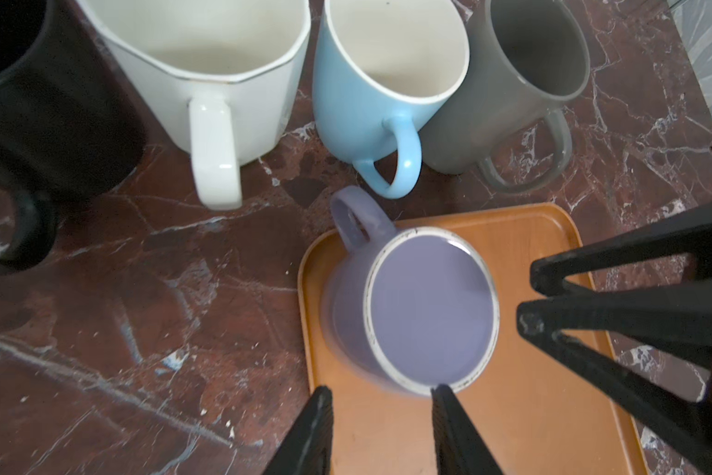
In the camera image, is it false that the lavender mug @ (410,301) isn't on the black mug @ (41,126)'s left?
No.

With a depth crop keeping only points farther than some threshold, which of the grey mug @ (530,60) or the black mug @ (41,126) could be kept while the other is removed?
The grey mug.

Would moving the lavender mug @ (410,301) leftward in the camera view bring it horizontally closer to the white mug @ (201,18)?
Yes.

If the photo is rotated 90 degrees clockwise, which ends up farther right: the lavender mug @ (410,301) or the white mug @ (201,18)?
The white mug.

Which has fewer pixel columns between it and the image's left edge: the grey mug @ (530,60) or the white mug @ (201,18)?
The white mug.

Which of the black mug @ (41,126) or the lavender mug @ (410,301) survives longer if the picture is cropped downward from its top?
The lavender mug.

